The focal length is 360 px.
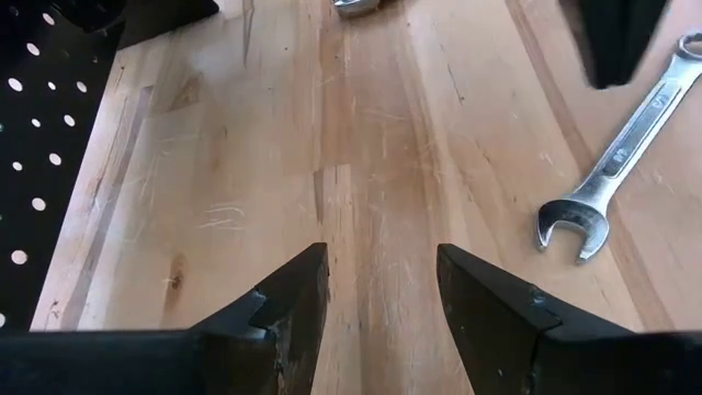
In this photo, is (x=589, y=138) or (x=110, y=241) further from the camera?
(x=110, y=241)

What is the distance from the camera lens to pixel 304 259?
92 millimetres

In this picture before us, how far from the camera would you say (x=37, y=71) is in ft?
0.611

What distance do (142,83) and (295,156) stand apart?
0.492 feet

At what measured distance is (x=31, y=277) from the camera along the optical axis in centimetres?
15.8

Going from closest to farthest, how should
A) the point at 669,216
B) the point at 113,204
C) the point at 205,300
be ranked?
the point at 669,216 → the point at 205,300 → the point at 113,204

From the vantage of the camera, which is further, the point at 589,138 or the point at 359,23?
the point at 359,23

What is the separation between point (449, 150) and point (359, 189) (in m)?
0.041

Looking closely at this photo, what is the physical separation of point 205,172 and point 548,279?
0.163 metres

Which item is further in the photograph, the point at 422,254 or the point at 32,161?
the point at 32,161

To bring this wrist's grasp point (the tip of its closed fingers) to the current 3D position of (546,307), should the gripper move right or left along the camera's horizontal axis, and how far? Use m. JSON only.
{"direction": "right", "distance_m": 0.027}

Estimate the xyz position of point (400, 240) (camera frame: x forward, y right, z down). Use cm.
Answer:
(13.7, 1.8, 1.6)

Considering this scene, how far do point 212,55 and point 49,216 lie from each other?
133 mm

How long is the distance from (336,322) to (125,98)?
0.219 m

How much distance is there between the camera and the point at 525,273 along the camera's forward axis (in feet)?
0.391

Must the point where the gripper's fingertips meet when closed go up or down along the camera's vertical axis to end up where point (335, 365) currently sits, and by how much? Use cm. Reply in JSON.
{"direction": "down", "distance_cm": 3.8}

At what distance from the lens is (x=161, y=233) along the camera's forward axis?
0.570 feet

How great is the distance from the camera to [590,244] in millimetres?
116

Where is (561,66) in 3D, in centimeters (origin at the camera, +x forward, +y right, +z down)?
(15.4, 9.0, -5.9)

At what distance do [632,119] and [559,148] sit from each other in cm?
2.8

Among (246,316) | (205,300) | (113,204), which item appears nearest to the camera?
(246,316)

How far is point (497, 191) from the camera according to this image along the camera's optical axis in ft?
0.444

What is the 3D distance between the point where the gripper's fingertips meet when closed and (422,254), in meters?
0.028

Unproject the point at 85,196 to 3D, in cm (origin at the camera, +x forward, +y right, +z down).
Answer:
(20.3, -15.6, -0.2)

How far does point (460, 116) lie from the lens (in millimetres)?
156

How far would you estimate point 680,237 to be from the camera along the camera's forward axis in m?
0.111

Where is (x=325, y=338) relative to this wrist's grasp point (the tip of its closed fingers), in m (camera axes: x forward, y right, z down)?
(0.019, -0.021, 0.031)
